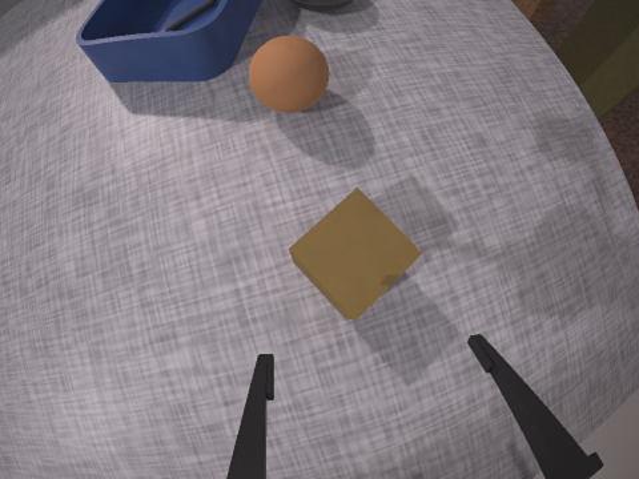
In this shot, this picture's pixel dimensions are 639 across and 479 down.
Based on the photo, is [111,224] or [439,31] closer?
[111,224]

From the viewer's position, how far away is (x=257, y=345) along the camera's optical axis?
0.213m

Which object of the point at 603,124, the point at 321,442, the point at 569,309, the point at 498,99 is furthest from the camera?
the point at 603,124

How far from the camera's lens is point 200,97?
0.255 metres

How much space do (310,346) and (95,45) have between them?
0.314 m

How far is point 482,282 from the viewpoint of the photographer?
226 mm

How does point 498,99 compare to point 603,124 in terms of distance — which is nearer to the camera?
point 498,99

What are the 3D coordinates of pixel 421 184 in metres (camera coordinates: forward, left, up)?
(0.242, -0.080, 0.043)

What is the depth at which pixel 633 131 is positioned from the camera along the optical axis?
1.426m

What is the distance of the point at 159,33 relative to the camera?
20.0 centimetres

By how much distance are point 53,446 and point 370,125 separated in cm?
40.7

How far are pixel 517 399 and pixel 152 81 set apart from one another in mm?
354

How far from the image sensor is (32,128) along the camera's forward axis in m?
0.249

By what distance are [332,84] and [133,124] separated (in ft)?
0.601

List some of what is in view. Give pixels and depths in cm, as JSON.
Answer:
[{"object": "cube", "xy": [353, 254], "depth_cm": 17.5}, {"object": "bin", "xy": [164, 49], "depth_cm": 21.5}, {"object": "pen", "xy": [189, 16], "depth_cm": 27.0}, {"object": "ball", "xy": [289, 73], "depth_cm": 19.9}]

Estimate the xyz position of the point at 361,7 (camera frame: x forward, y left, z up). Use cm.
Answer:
(28.7, -5.0, 25.1)

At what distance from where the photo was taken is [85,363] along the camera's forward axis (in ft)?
0.662

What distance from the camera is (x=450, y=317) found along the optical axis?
220 mm
